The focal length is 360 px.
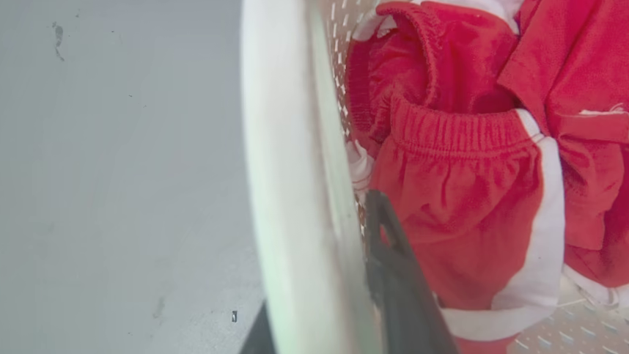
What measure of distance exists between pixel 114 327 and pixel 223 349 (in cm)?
11.0

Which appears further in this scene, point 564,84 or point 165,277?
point 165,277

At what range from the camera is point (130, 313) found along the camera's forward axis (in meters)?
0.367

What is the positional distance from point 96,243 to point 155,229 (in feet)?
0.204

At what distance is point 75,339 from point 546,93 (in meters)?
0.458

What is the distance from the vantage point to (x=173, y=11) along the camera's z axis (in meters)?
0.378

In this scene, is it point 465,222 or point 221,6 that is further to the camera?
point 221,6

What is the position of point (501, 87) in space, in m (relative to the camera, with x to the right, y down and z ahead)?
(0.102, -0.049, 0.185)

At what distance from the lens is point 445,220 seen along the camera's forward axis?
17.0 cm

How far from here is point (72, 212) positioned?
381mm

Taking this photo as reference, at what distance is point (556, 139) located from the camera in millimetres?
174

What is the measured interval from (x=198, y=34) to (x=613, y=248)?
1.280 feet

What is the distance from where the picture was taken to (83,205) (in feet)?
1.247

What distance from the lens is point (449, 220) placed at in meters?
0.170

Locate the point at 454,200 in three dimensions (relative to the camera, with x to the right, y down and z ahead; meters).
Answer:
(0.068, 0.011, 0.167)

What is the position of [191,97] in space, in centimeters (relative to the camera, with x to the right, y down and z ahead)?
(-12.0, -7.8, 37.1)

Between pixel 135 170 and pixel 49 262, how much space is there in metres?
0.127

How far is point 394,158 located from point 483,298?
3.61 inches

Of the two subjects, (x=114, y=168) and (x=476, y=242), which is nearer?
(x=476, y=242)

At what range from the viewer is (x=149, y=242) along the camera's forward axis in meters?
0.369

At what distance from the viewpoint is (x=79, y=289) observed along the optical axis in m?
0.375
